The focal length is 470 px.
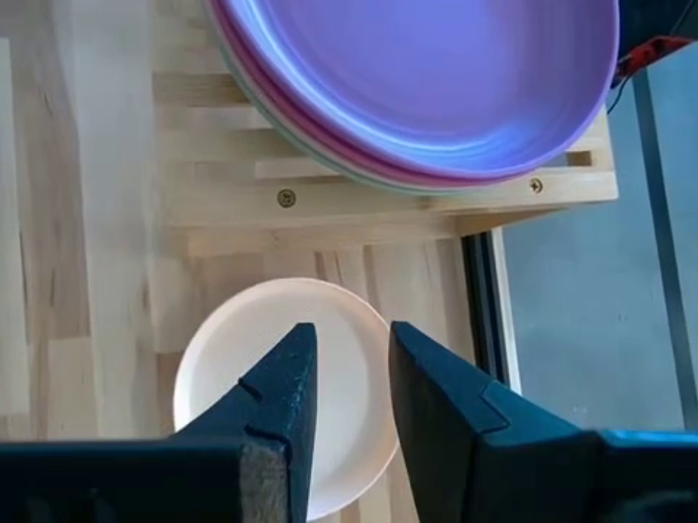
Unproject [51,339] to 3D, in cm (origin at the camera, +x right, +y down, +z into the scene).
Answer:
(-21.9, 5.7, 32.7)

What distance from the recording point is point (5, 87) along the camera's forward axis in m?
0.331

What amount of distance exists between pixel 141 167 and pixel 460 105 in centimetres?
26.0

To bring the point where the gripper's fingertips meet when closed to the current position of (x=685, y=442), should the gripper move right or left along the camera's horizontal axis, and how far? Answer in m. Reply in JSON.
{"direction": "right", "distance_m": 0.024}

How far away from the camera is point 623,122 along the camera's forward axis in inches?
68.03

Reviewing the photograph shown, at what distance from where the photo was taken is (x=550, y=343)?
5.037ft

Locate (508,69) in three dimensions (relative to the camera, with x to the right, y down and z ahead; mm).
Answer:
(73, -89, 224)

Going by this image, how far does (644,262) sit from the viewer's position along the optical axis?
5.593ft

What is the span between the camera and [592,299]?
1611mm

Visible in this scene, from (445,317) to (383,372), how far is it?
0.078 meters

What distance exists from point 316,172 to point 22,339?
0.259 metres

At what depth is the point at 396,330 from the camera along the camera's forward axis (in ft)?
0.335

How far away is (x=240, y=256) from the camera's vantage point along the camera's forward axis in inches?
14.91

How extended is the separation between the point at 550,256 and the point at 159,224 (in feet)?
4.734

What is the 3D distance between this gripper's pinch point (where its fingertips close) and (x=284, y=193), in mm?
128

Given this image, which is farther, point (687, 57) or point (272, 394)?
point (687, 57)

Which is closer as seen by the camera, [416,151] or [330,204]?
[416,151]

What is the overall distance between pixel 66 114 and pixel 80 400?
0.715 ft

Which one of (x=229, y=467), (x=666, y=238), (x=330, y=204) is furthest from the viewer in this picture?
(x=666, y=238)

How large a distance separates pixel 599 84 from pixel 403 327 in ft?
0.593

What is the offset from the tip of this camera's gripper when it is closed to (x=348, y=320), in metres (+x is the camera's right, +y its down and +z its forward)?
(-0.003, 0.032, 0.295)

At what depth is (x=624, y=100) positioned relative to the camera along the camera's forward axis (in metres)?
1.739

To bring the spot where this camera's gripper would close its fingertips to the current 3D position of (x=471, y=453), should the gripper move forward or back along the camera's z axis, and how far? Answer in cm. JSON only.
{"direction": "back", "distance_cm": 4.5}

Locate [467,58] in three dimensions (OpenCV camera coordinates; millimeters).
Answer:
(53, -91, 216)

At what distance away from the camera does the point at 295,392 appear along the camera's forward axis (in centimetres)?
7.0

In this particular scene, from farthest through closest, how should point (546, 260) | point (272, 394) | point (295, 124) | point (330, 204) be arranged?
point (546, 260) > point (330, 204) > point (295, 124) > point (272, 394)

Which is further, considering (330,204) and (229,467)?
(330,204)
